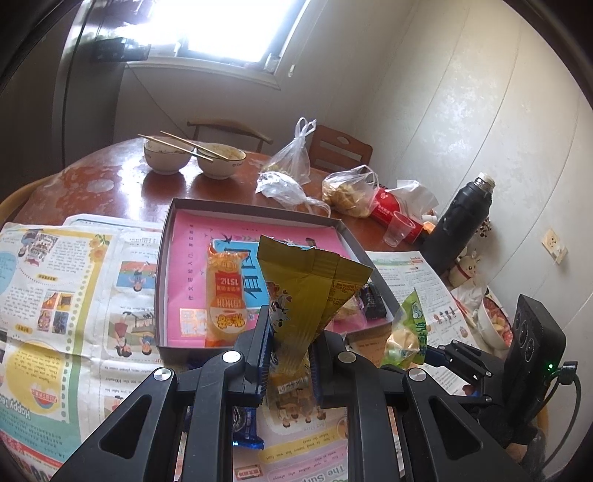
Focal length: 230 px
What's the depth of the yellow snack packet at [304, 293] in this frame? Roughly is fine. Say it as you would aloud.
seventy-seven millimetres

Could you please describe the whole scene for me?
A dark gripper is holding a shiny yellow packet above a table partly covered with printed sheets, where a shallow box with a pink inside holds other packets. Further back are two bowls with chopsticks, some plastic bags and a black flask. A bright window lights the room from behind.

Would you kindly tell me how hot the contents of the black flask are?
Sorry, the photo can't show that.

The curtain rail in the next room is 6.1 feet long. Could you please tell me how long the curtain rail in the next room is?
The curtain rail in the next room is 6.1 feet long.

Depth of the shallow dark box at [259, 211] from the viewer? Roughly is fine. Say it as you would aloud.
three hundred sixty-five millimetres

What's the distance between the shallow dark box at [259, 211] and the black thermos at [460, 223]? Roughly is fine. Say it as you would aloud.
four hundred seventy-one millimetres

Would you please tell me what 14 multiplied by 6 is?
14 multiplied by 6 is 84.

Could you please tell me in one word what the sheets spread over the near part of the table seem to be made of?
Paper

